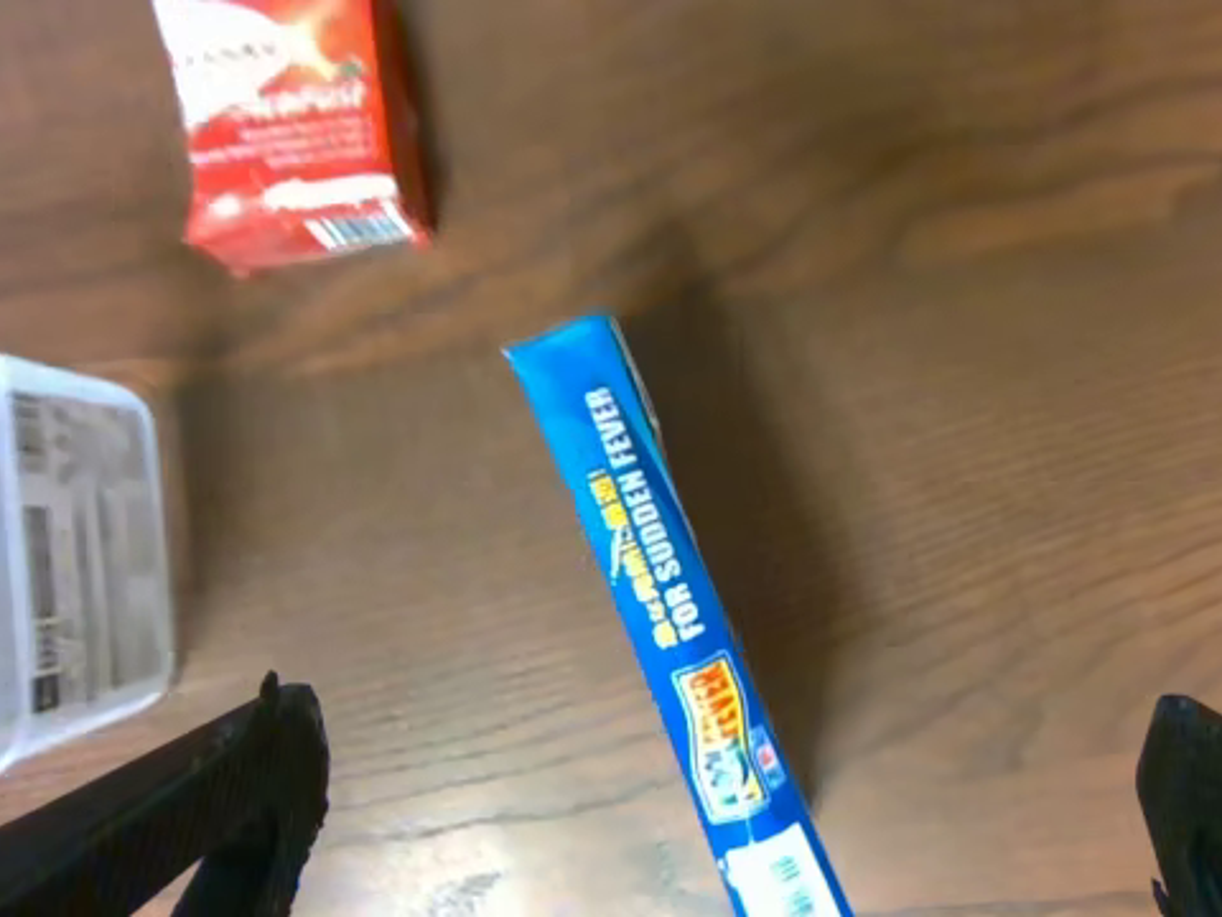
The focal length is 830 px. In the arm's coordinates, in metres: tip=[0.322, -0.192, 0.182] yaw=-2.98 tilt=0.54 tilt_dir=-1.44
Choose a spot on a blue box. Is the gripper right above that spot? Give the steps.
Blue box: pixel (665, 612)
Spot straight below the gripper: (724, 657)
Gap right in the picture ≈ -0.014 m
Gap up in the picture ≈ 0.009 m
Picture right, in the arm's axes = (cos(yaw), sin(yaw)) = (cos(-2.98), sin(-2.98)) = (-0.987, -0.161)
Picture up, in the arm's axes = (-sin(yaw), cos(yaw)) = (0.161, -0.987)
Move = gap right × picture right + gap up × picture up = -0.014 × (-0.987, -0.161) + 0.009 × (0.161, -0.987) = (0.015, -0.007) m
Target = tip + move = (0.322, -0.192) + (0.015, -0.007) = (0.337, -0.199) m
Length of the move = √(0.015² + (-0.007)²) = 0.017 m
Lined up (within 0.02 m)? 0.017 < 0.02, so yes
